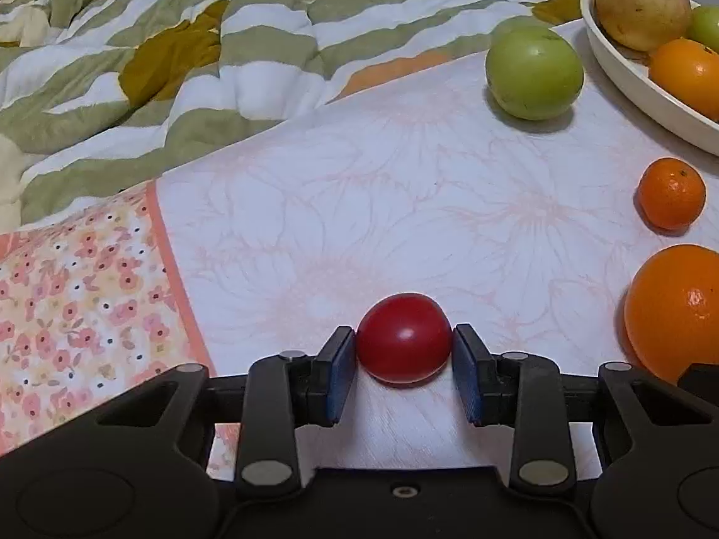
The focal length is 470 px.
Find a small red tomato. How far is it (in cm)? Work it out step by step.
Pixel: (404, 338)
Opposite edges: (404, 293), (404, 387)
Size in the image = 387 − 293 = 94 px
True size ≈ 3.2 cm
Depth = focal length × true size ÷ size in the image = 470 × 3.2 ÷ 94 = 16.0 cm
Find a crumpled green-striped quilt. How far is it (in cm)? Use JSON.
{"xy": [187, 33], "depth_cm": 54.3}
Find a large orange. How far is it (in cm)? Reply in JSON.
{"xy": [687, 306], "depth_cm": 14.6}
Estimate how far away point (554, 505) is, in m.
0.06
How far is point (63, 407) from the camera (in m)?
0.14
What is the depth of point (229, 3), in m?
0.58
